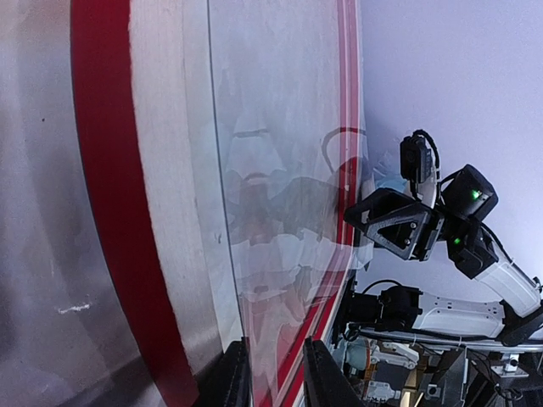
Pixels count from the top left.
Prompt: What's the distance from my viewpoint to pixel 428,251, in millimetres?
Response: 336mm.

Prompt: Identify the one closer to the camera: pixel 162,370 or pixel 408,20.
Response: Pixel 162,370.

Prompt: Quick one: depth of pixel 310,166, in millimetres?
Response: 229mm.

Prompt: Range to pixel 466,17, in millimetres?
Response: 484mm.

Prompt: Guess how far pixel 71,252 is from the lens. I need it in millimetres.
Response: 56mm.

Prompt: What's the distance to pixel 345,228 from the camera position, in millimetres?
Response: 388mm.

